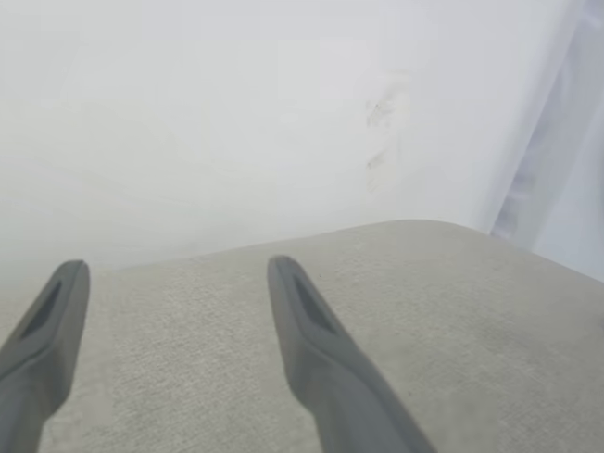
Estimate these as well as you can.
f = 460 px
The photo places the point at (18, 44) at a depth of 15.5 inches.
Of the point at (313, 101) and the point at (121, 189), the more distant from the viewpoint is the point at (313, 101).
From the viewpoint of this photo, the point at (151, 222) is 22.3 inches away.
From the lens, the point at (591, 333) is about 16.7 inches away.
